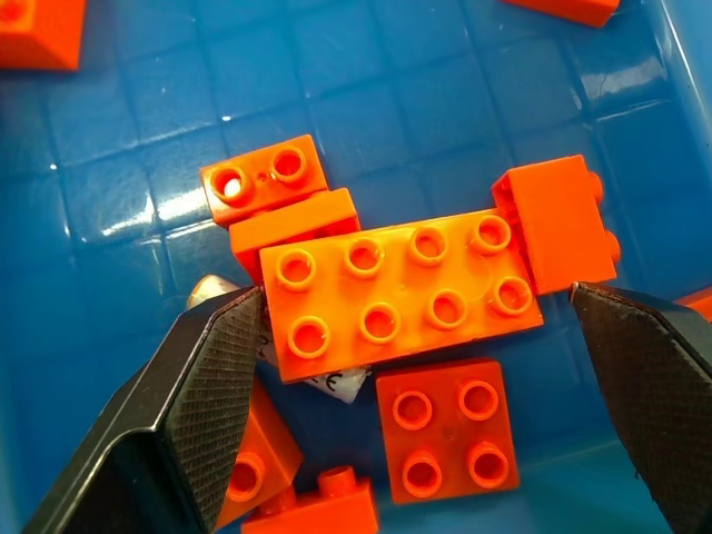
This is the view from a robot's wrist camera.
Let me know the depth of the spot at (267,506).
The spot at (267,506) lies at roughly 103mm from the camera.
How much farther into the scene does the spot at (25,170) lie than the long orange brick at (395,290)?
With the long orange brick at (395,290) set to zero depth, the spot at (25,170) sits at 30mm.
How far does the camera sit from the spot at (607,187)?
Seen from the camera, the spot at (607,187) lies at a depth of 125mm.
